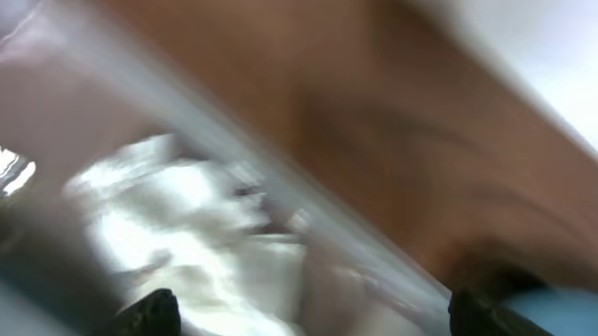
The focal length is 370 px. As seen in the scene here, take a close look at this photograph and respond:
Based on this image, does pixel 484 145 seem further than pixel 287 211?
Yes

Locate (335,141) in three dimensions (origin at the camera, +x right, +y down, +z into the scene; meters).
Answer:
(0.027, -0.019, 0.266)

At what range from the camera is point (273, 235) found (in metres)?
0.246

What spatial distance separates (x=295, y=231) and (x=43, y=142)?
0.550ft

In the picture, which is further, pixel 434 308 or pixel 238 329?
pixel 434 308

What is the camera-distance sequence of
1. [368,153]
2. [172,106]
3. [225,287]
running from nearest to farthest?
[225,287] < [172,106] < [368,153]

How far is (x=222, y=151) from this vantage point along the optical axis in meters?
0.246

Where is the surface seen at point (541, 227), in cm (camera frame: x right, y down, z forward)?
(19.6, 4.8, 28.8)

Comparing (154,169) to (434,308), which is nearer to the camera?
(154,169)

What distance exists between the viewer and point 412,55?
0.925 feet

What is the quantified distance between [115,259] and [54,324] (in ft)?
0.170

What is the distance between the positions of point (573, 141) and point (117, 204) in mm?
353

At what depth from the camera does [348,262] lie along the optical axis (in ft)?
0.847

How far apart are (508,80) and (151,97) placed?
0.894 ft

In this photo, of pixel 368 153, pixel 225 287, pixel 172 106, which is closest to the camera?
pixel 225 287

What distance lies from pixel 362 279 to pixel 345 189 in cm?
6.6

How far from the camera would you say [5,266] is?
224mm

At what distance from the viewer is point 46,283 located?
0.226 metres

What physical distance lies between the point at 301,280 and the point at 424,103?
0.160m

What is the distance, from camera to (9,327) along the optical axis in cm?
22.2

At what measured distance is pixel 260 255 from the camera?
0.236m

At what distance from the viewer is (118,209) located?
23.1 centimetres

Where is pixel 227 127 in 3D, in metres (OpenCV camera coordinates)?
(-0.048, -0.027, 0.253)
